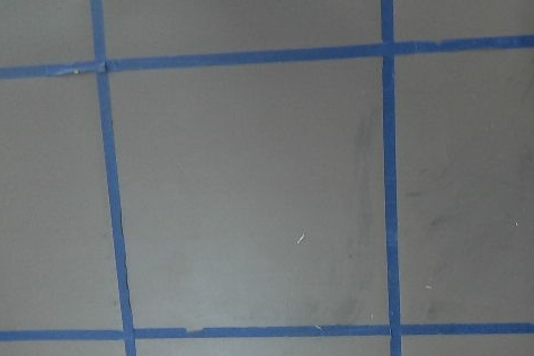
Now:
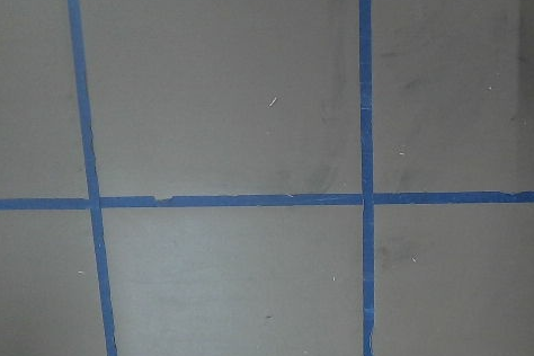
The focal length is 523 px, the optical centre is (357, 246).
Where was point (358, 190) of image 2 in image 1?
[386, 322]
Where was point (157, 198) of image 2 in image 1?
[188, 330]
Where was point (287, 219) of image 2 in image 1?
[316, 349]
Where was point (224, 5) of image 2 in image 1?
[252, 149]
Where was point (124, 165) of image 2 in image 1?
[157, 298]
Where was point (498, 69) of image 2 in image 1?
[524, 205]
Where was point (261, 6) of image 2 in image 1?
[288, 149]
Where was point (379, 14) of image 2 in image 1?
[403, 155]
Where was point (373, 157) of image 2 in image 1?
[400, 290]
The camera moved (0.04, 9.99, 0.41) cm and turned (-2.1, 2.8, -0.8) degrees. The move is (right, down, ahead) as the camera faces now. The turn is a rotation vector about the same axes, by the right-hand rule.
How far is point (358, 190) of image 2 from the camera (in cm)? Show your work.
Same point in image 1: (386, 322)
Lens distortion: small
With the camera's turn undone = (386, 322) rotated by (2.1, -2.8, 0.8) degrees = (359, 303)
Shift in y = 303 - 190 = 113 px
Pixels from centre = 303 - 246 = 57 px
Depth = (focal length * move down - pixels from centre * move ahead) / shift = (523 * 9.99 - 57 * 0.41) / 113 = (5224.77 - 23.37) / 113 = 5201.4 / 113 = 46.0 cm
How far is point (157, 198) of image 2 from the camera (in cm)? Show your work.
Same point in image 1: (188, 330)
Lens distortion: small
With the camera's turn undone = (188, 330) rotated by (2.1, -2.8, 0.8) degrees = (159, 309)
Shift in y = 309 - 198 = 111 px
Pixels from centre = 309 - 246 = 63 px
Depth = (focal length * move down - pixels from centre * move ahead) / shift = (523 * 9.99 - 63 * 0.41) / 111 = (5224.77 - 25.83) / 111 = 5198.94 / 111 = 46.8 cm
